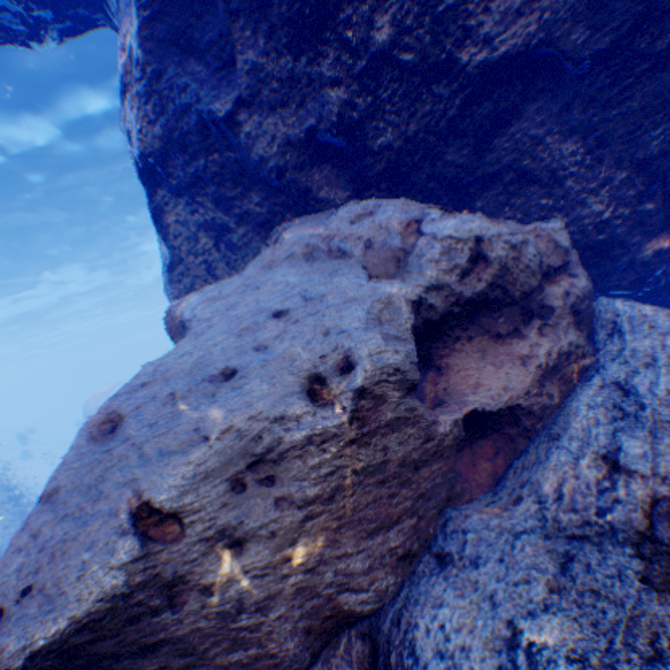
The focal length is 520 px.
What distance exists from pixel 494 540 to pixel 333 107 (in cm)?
299

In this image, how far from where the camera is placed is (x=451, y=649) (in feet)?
6.52

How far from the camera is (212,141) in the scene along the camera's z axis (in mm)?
4199

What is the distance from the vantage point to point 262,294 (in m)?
3.39

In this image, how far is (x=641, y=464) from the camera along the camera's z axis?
8.22 feet

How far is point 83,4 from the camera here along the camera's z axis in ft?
16.3

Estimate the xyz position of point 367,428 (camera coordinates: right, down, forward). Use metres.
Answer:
(0.17, 0.49, 2.57)

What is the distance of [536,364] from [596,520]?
121 centimetres

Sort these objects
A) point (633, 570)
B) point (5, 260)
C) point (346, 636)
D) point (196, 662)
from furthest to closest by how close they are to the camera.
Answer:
point (5, 260) > point (346, 636) > point (196, 662) > point (633, 570)

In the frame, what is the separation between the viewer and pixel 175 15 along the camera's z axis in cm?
391

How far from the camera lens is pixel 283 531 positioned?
246 centimetres

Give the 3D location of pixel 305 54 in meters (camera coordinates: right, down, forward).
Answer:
(-0.18, -1.78, 3.58)

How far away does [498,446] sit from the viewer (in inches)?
132

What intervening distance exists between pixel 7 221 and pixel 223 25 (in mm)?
21520

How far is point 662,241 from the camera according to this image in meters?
4.43

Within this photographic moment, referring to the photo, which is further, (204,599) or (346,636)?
(346,636)

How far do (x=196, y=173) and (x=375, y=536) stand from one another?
3298 millimetres

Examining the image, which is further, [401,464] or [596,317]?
[596,317]

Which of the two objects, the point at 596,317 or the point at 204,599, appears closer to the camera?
the point at 204,599

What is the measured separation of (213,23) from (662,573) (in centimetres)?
423

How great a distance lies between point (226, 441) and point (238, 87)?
8.70 ft

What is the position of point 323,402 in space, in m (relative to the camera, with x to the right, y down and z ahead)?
(-0.05, 0.36, 2.59)

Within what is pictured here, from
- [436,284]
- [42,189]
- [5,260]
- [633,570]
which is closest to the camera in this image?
[633,570]
